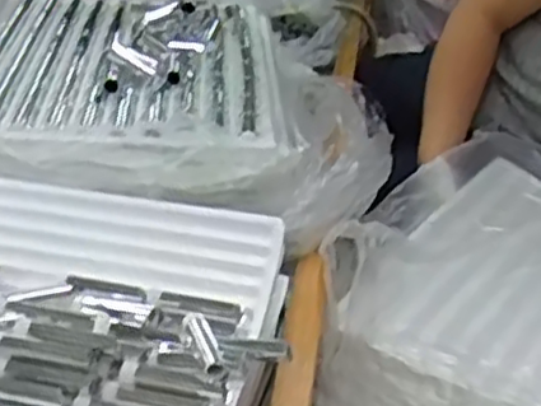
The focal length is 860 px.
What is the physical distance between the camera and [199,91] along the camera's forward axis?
0.857 metres

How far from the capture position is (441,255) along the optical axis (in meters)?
0.877

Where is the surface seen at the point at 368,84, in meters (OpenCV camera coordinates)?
(0.136, -0.164, 1.188)

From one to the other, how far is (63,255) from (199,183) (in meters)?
0.162

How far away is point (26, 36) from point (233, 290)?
0.511 metres

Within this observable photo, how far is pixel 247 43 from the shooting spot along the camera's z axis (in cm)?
101.2

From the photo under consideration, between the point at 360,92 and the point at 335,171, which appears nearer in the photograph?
the point at 335,171

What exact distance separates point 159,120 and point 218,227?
0.192 m

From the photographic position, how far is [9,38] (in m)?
0.948

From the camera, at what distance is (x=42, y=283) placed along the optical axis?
0.589 m

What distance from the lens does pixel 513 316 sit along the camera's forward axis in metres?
0.790

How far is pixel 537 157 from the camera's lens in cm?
109.9

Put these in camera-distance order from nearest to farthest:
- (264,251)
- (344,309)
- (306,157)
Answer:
1. (264,251)
2. (344,309)
3. (306,157)

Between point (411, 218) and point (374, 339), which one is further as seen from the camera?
point (411, 218)

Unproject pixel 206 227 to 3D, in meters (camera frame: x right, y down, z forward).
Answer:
(-0.046, 0.017, 0.619)

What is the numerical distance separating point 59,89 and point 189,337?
0.389 metres

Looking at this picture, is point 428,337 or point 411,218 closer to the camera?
point 428,337

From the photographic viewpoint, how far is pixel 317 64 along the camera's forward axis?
49.32 inches

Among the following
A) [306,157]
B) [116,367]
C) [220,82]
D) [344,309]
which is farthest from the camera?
[220,82]

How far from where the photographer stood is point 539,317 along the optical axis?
0.794 m

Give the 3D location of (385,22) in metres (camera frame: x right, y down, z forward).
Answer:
(0.262, -0.413, 1.953)

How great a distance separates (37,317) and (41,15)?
584mm

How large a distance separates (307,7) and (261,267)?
881 millimetres
